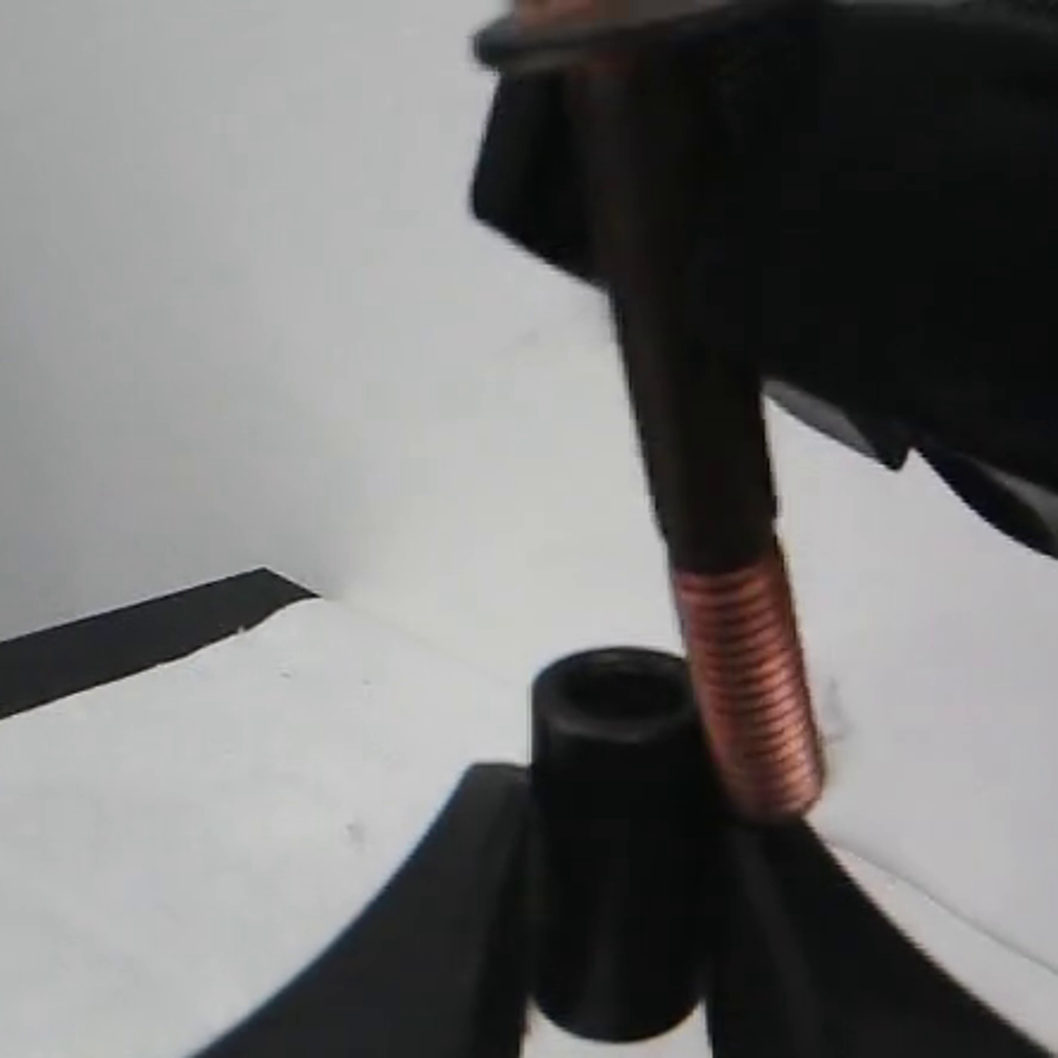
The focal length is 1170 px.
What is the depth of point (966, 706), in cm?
69.8
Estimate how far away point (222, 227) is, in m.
0.87
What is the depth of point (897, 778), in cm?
72.7
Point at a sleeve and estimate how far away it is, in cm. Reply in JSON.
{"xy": [611, 739], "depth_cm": 10.2}
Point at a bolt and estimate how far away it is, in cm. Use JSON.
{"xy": [701, 549], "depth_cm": 9.2}
